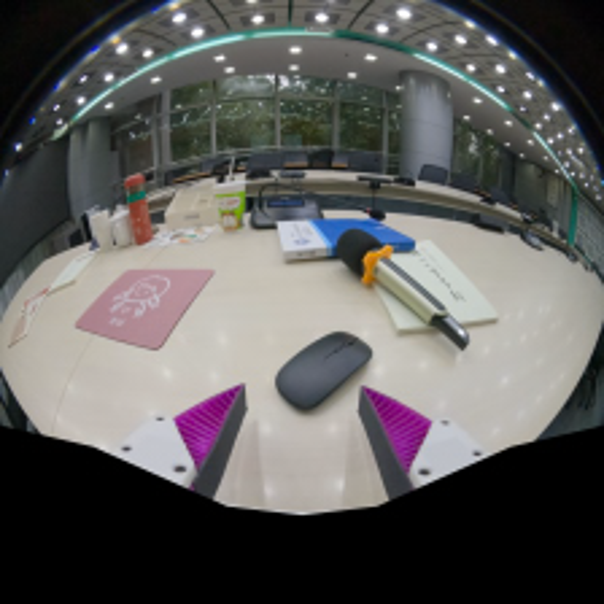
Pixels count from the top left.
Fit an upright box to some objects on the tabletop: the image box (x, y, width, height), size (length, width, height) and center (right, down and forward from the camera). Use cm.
- black computer mouse: [275, 332, 97, 78], [10.2, 5.1, 2.3], [2.3, 6.9, 23.5] cm

